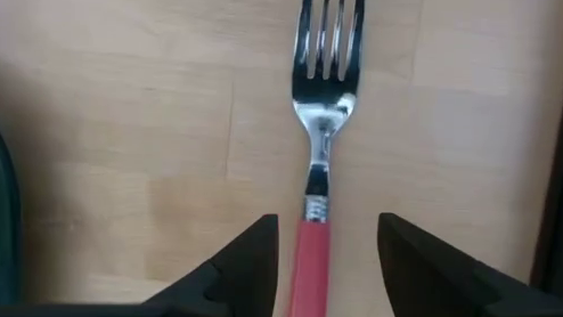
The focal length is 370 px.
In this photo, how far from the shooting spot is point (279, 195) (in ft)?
0.469

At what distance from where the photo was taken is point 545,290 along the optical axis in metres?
0.132

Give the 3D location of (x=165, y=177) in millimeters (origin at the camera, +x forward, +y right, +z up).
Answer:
(146, -46, -7)

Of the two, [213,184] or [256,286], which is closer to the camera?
[256,286]

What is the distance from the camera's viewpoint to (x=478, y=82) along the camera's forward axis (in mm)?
131

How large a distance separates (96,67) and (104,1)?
0.99 inches

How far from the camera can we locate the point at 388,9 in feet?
0.432

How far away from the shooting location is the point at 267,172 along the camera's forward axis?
0.143 m

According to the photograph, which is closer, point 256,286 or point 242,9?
point 256,286

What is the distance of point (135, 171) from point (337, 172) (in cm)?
8.0

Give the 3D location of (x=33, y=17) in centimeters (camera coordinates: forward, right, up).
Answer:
(14.5, -9.7, 5.5)

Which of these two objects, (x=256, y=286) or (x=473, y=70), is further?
(x=473, y=70)

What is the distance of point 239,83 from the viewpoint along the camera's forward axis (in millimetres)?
140

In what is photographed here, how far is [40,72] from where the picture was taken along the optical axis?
0.147 m

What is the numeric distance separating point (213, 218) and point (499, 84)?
0.118 metres

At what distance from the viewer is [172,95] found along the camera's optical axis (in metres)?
0.143
